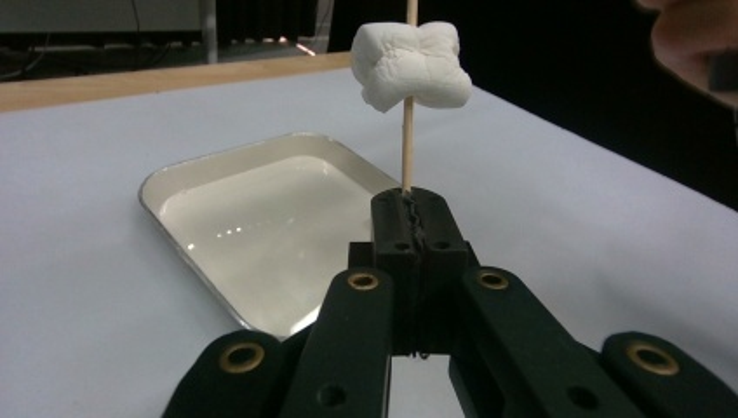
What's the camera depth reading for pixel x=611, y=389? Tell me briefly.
That's 2.0 in.

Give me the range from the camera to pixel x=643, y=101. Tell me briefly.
Somewhere near 26.6 in.

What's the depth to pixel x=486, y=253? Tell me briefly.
About 10.5 in from the camera.

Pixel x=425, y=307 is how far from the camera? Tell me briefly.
Depth: 3.3 in.

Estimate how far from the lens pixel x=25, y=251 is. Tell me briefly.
Its depth is about 7.6 in.

